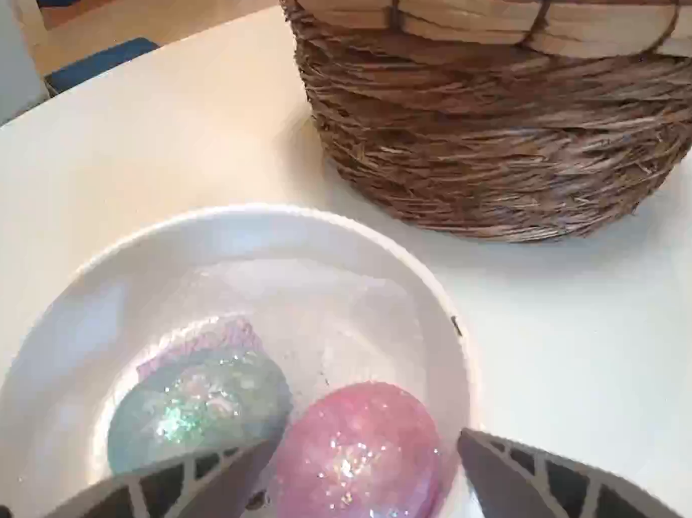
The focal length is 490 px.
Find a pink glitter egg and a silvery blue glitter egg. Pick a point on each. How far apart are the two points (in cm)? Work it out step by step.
Pink glitter egg: pixel (358, 464), depth ≈ 11.3 cm
Silvery blue glitter egg: pixel (220, 398), depth ≈ 12.4 cm
Gap in the image plane ≈ 3.8 cm
Depth gap = 12.4 - 11.3 = 1.1 cm
Total distance = √(gap in the image plane² + depth gap²) = √(3.8² + 1.1²) = 4.0 cm
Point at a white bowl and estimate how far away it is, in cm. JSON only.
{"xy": [340, 305], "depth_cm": 17.6}
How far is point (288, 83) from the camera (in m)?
0.32
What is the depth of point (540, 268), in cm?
22.7
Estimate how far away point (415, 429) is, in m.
0.12
